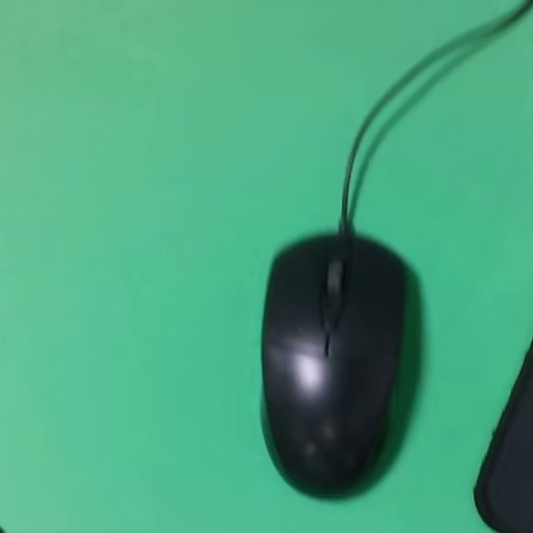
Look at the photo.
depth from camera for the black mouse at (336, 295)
Approximately 35.7 centimetres
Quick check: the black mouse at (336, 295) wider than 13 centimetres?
No
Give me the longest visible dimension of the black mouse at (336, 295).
Approximately 10.9 centimetres
